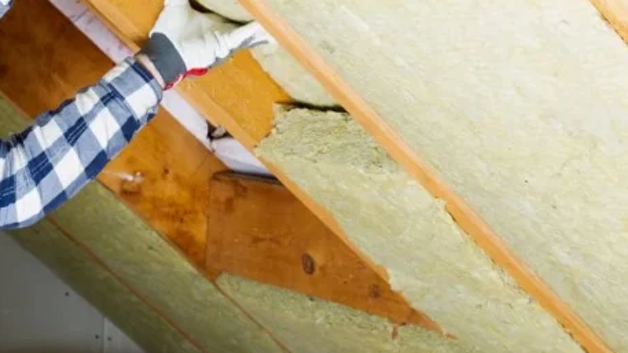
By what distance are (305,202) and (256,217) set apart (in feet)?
1.28

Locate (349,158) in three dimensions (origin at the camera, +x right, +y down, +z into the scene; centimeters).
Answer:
(5, -3, 195)

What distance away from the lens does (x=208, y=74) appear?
2.13 metres

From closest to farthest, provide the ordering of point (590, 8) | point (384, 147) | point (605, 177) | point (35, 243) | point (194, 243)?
point (590, 8), point (605, 177), point (384, 147), point (194, 243), point (35, 243)

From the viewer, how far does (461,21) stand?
1393 mm

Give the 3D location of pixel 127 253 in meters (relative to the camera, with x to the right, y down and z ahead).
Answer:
(-0.46, 0.19, 3.09)

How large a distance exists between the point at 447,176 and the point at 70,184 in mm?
602

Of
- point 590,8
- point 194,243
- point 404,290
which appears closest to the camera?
point 590,8

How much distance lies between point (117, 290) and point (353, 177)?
5.50 ft

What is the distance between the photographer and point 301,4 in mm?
1612

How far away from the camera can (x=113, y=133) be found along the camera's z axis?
1.97 meters

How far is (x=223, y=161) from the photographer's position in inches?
106

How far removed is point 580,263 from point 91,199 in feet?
4.65

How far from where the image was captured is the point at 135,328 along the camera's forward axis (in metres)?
3.82

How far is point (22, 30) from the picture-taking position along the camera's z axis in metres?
2.50

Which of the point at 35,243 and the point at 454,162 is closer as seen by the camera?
the point at 454,162

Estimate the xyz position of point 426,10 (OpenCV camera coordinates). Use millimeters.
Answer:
(127, -187, 1414)

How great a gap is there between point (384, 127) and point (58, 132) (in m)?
0.54

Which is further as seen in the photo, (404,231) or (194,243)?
(194,243)

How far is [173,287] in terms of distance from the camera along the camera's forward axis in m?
3.09

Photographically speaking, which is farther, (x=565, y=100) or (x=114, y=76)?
(x=114, y=76)

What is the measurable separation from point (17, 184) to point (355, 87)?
0.60 meters

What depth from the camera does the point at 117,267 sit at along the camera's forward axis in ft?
10.7
